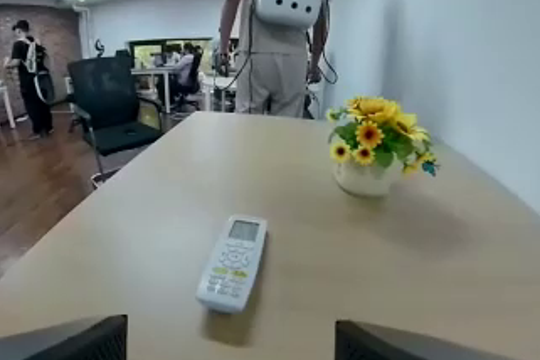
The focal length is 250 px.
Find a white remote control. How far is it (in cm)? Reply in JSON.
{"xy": [231, 261], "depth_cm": 25.9}
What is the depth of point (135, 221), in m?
0.345
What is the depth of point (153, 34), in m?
4.687
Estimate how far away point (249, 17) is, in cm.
111.7
